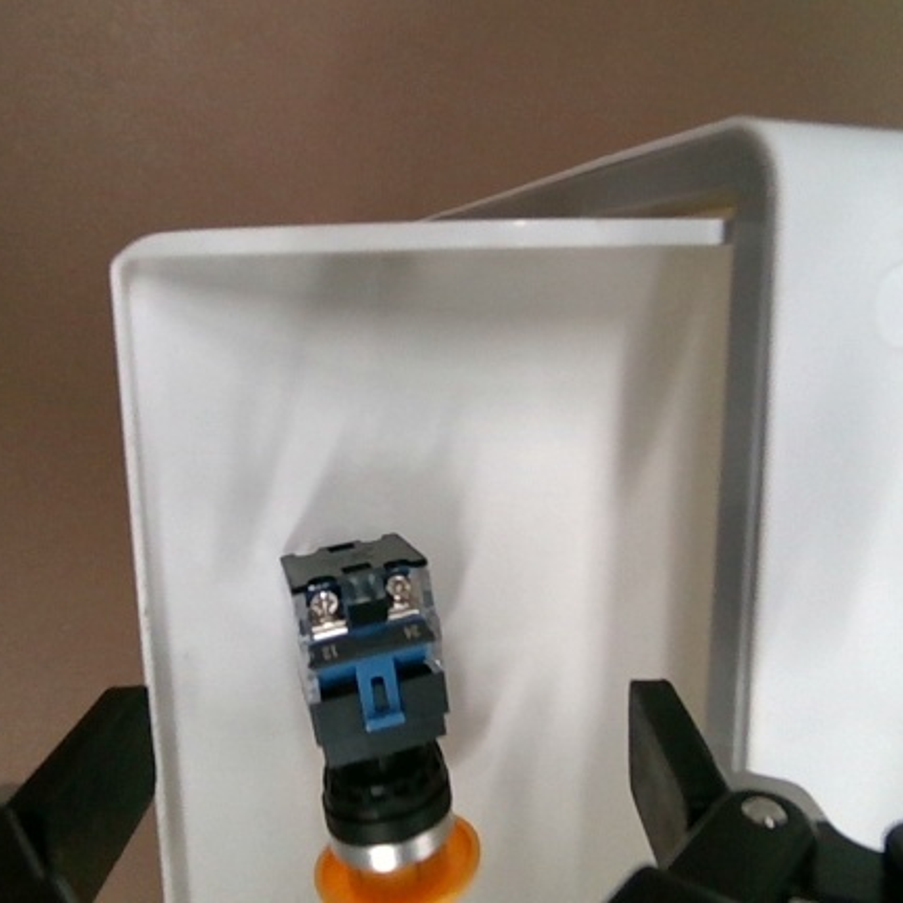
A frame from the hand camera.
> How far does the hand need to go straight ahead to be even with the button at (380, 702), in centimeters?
0.6 centimeters
